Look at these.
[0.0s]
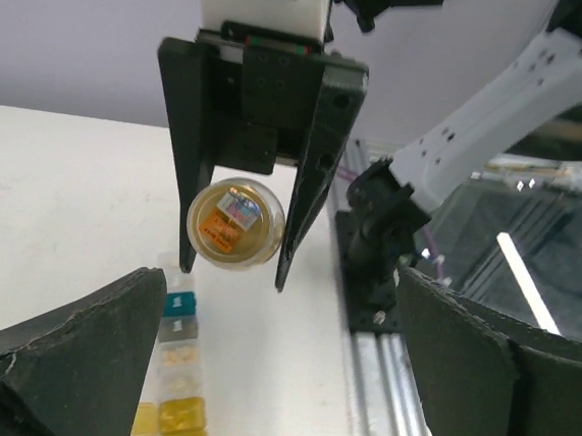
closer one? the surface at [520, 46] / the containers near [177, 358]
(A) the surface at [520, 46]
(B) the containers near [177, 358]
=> (B) the containers near [177, 358]
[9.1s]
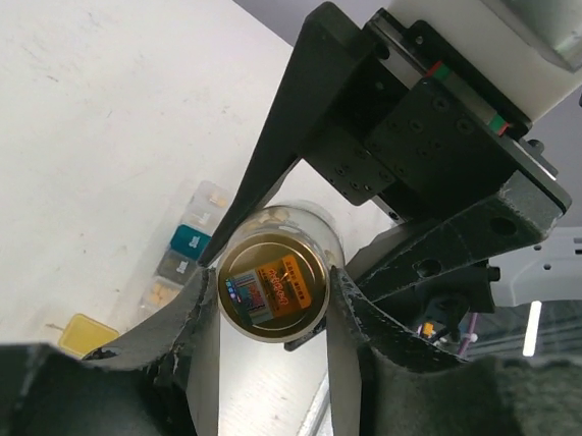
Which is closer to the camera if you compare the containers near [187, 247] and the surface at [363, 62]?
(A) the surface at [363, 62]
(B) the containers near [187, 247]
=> (A) the surface at [363, 62]
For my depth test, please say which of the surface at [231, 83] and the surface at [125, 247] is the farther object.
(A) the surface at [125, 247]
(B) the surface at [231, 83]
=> (B) the surface at [231, 83]
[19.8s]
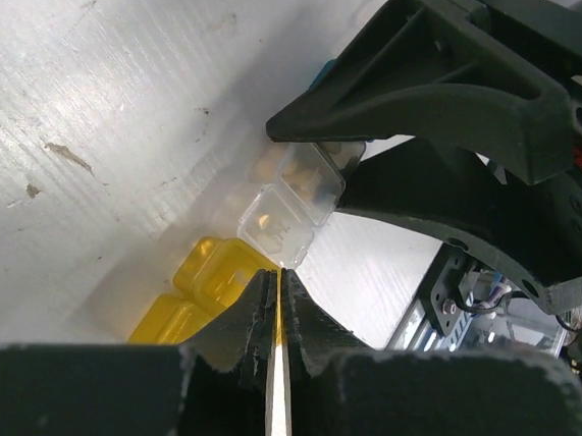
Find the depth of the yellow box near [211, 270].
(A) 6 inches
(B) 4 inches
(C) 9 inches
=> (A) 6 inches
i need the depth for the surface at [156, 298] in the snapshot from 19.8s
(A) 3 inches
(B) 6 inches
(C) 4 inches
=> (B) 6 inches
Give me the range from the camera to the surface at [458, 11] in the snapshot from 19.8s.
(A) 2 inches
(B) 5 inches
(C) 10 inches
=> (B) 5 inches
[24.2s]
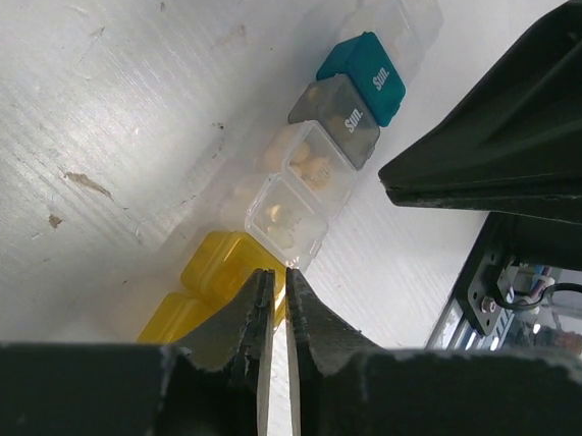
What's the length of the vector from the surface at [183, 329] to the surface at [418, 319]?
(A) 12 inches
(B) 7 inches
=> (B) 7 inches
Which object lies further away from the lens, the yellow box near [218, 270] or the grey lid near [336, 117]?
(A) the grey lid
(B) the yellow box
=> (A) the grey lid
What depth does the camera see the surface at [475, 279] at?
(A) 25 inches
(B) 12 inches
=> (B) 12 inches
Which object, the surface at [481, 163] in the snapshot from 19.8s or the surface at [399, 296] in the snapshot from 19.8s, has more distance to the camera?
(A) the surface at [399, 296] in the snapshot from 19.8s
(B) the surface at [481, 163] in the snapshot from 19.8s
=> (A) the surface at [399, 296] in the snapshot from 19.8s
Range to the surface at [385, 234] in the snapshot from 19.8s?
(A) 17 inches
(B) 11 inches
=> (B) 11 inches
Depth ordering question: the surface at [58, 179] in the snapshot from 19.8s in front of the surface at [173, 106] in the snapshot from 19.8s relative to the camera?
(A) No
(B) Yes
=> (B) Yes
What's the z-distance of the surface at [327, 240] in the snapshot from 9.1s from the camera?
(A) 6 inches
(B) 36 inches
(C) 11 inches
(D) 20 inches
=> (A) 6 inches
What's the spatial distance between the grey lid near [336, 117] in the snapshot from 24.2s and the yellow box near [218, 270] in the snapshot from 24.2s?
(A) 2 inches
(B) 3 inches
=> (B) 3 inches
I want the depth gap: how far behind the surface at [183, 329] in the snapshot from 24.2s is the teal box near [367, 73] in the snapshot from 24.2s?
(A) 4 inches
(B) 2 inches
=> (B) 2 inches
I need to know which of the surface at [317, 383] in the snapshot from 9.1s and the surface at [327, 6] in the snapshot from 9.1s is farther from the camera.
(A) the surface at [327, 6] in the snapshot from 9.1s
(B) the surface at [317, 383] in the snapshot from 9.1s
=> (B) the surface at [317, 383] in the snapshot from 9.1s
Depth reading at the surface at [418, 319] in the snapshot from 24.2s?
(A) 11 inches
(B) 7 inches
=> (A) 11 inches
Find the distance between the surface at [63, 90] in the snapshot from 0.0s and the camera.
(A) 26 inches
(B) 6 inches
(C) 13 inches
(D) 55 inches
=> (A) 26 inches
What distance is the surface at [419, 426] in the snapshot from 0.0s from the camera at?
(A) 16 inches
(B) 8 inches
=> (A) 16 inches
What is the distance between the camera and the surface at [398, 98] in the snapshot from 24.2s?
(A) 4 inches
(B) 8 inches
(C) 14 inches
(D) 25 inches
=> (B) 8 inches
